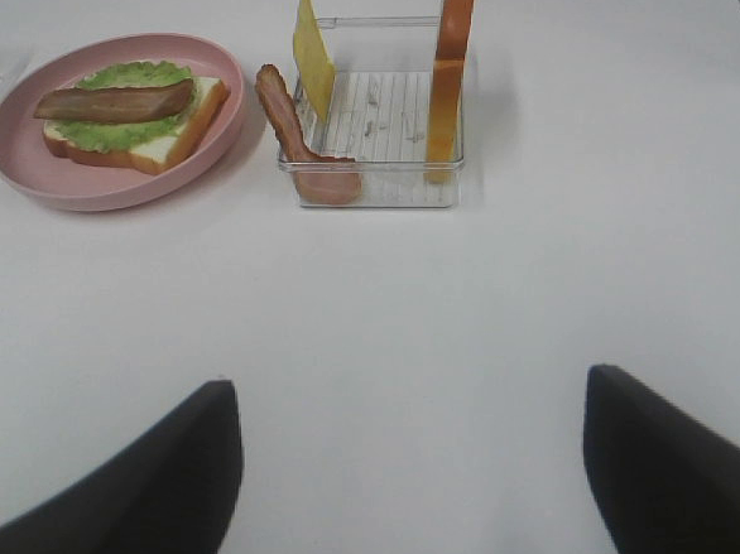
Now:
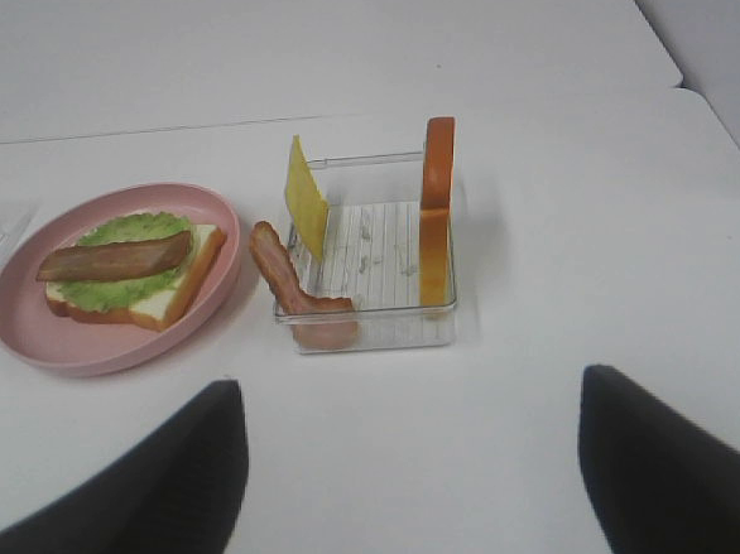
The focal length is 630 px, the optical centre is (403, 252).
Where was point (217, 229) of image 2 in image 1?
[221, 83]
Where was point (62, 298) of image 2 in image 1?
[61, 137]
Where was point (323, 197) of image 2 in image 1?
[331, 60]
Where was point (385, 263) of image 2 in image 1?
[391, 129]
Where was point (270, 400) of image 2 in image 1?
[270, 247]
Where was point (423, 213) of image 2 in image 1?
[437, 66]
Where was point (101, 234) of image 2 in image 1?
[101, 78]
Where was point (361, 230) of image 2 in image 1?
[368, 96]
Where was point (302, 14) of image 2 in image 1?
out of view
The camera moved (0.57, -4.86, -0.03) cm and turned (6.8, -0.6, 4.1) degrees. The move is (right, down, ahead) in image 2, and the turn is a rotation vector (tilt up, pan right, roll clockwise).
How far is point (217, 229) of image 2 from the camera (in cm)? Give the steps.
In image 1: (221, 83)
Lens distortion: small
Without the rotation = (221, 83) rotated by (-6.8, 0.6, -4.1) degrees = (224, 174)
Disparity in y = 174 - 229 = -55 px
Pixels from centre = 174 - 252 = -78 px
Depth = (focal length * move down - pixels from centre * move ahead) / disparity = (630 * (-4.86) - (-78) * (-0.03)) / (-55) = (-3061.8 - 2.34) / (-55) = -3064.14 / (-55) = 55.7 cm
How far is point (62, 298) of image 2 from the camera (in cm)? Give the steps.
In image 1: (61, 137)
Lens distortion: small
Without the rotation = (61, 137) rotated by (-6.8, 0.6, -4.1) degrees = (69, 237)
Disparity in y = 237 - 298 = -61 px
Pixels from centre = 237 - 252 = -15 px
Depth = (focal length * move down - pixels from centre * move ahead) / disparity = (630 * (-4.86) - (-15) * (-0.03)) / (-61) = (-3061.8 - 0.45) / (-61) = -3062.25 / (-61) = 50.2 cm
